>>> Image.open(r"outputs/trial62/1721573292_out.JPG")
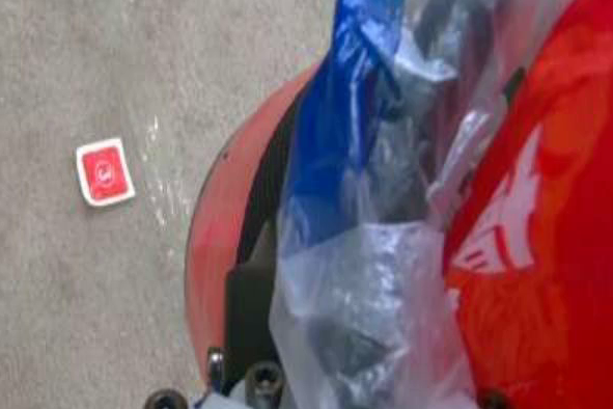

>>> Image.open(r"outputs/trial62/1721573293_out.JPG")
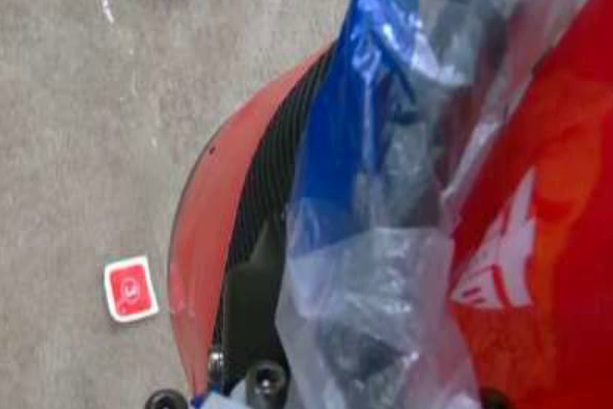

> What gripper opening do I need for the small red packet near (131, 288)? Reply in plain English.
Close to 4.9 cm.
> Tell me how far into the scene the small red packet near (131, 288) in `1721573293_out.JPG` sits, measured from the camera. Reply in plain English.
The depth is 52.4 cm.
